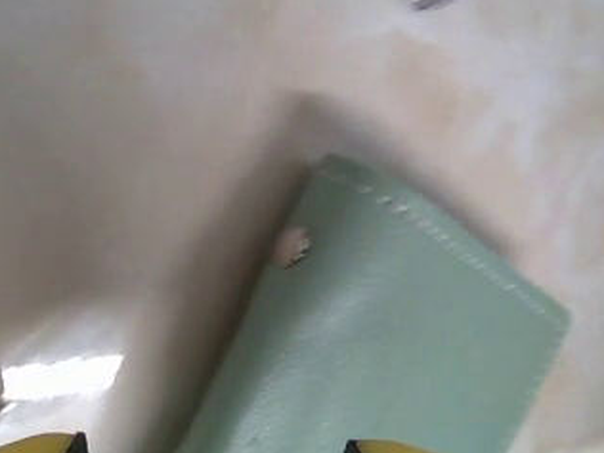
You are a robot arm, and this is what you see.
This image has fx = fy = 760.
Comparing the spot at x=484, y=209 and the sage-green card holder at x=377, y=364, the smaller distance from the camera belongs to the sage-green card holder at x=377, y=364.
The nearer to the camera, of the spot at x=178, y=295 and the spot at x=568, y=79, is the spot at x=178, y=295.
Of the two, the spot at x=431, y=184 and the spot at x=572, y=432, the farther is the spot at x=572, y=432.
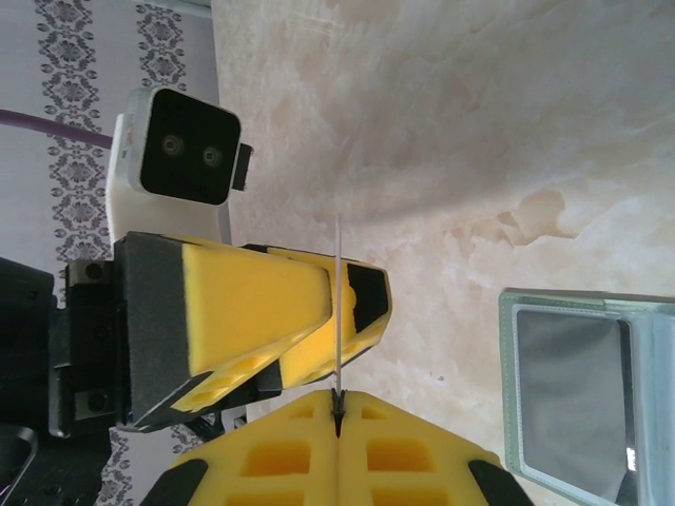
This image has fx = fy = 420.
Comparing the spot at x=76, y=413 and the spot at x=673, y=294, the smaller distance from the camera belongs to the spot at x=76, y=413.
The nearer to the camera, of the spot at x=637, y=93 and the spot at x=68, y=356, is the spot at x=68, y=356.
Of the two, the spot at x=430, y=71 and the spot at x=14, y=299, the farther is the spot at x=430, y=71.
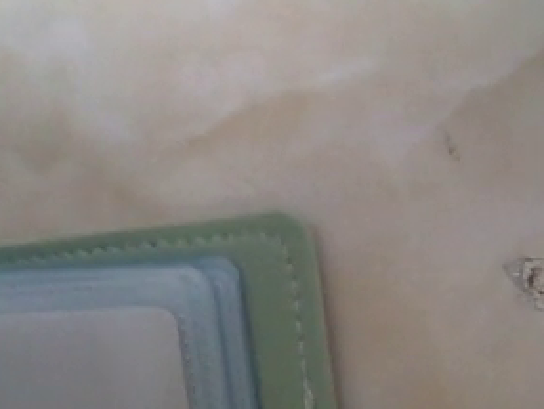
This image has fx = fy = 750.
The nearer to the camera, of the spot at x=436, y=211 and the spot at x=60, y=148, is the spot at x=436, y=211.
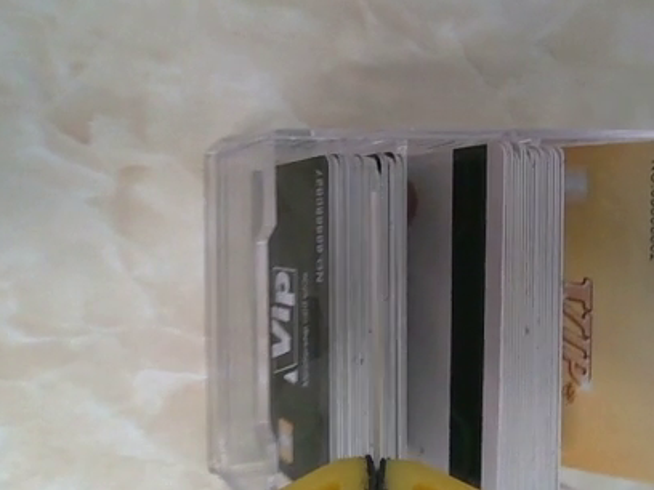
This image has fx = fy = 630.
The nearer to the camera, of the spot at x=218, y=181 and the dark VIP card at x=297, y=314, is the dark VIP card at x=297, y=314.
